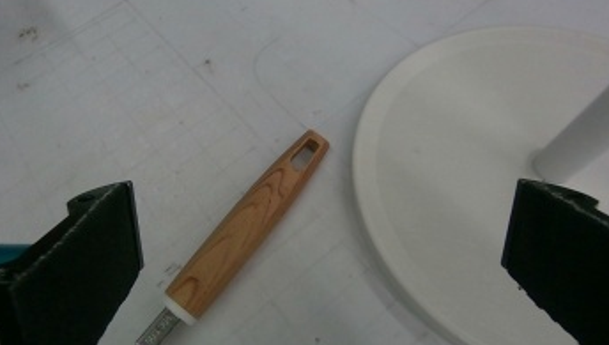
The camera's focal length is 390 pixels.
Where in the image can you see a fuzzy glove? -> Fuzzy glove not found.
